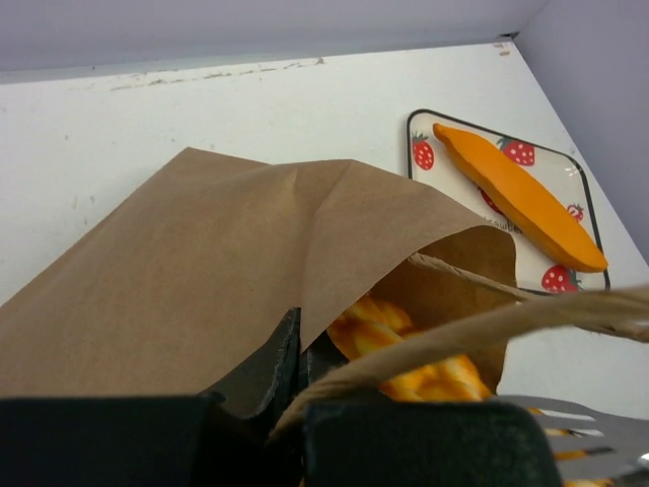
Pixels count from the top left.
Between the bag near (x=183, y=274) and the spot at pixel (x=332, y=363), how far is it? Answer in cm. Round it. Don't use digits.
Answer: Twenty-two centimetres
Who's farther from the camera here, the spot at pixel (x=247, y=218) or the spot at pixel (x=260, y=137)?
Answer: The spot at pixel (x=260, y=137)
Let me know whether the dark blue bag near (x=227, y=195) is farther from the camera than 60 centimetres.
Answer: No dark blue bag visible
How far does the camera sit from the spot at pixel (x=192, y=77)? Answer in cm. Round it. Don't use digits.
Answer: Forty-nine centimetres
